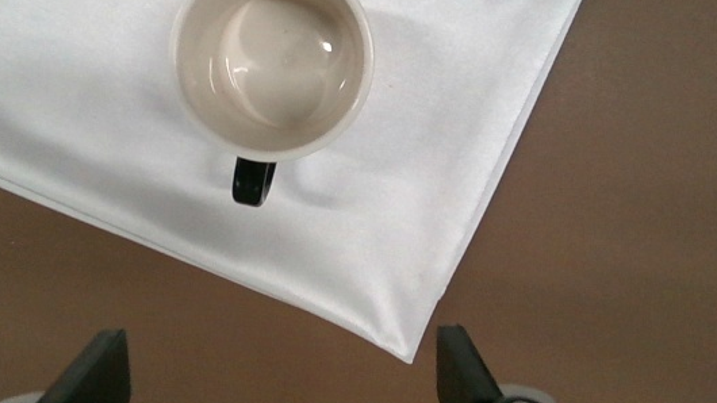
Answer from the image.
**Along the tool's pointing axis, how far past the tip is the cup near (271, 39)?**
around 17.0 cm

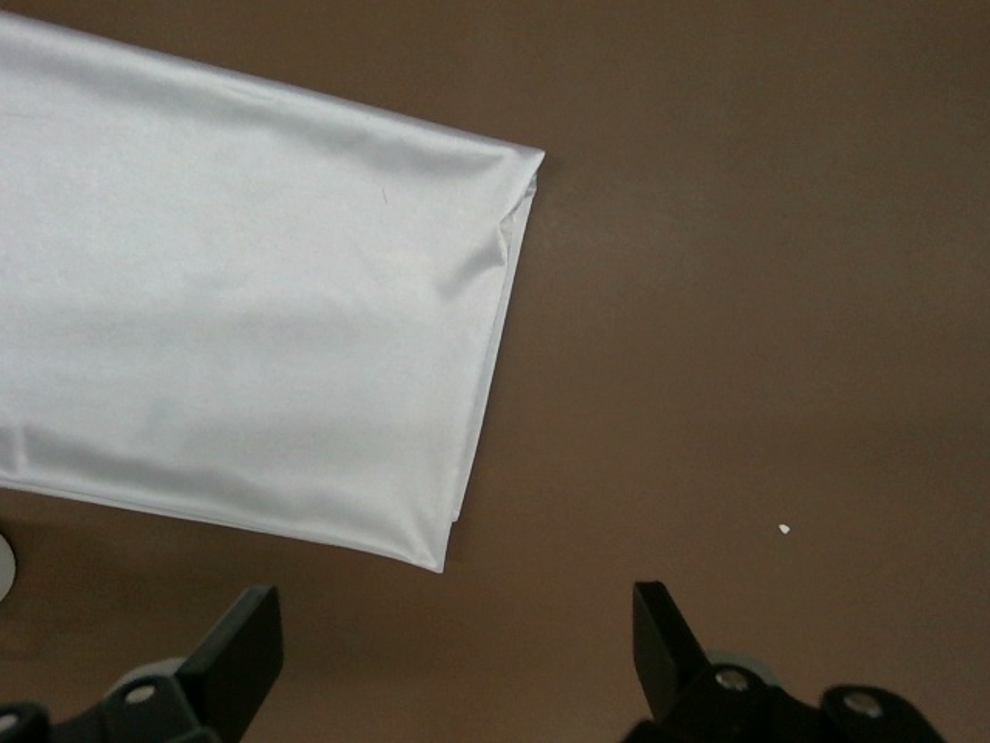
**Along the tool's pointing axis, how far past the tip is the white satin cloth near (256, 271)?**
around 31.9 cm

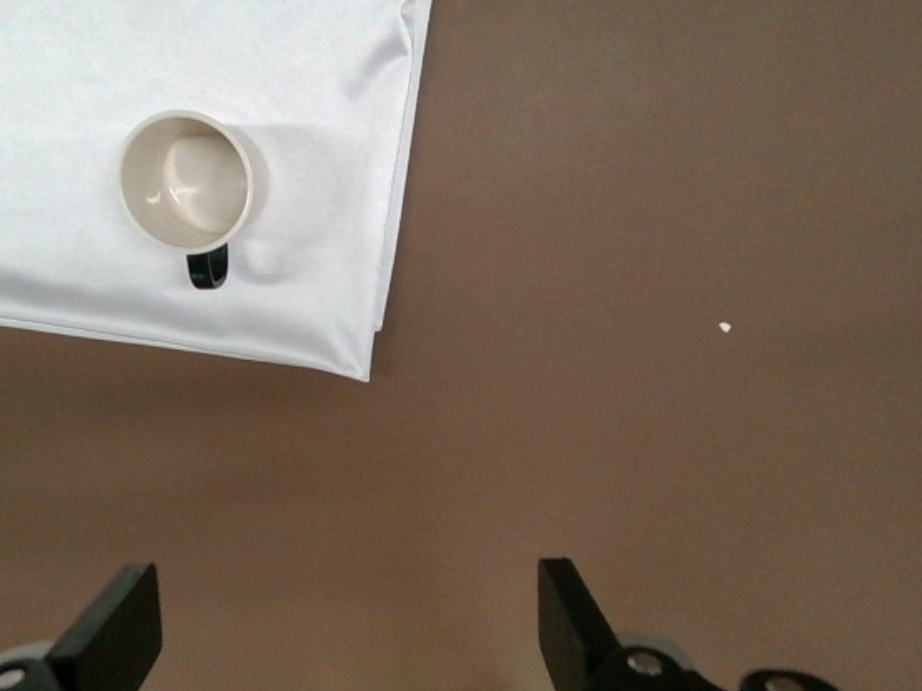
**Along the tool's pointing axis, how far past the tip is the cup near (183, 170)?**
around 37.1 cm

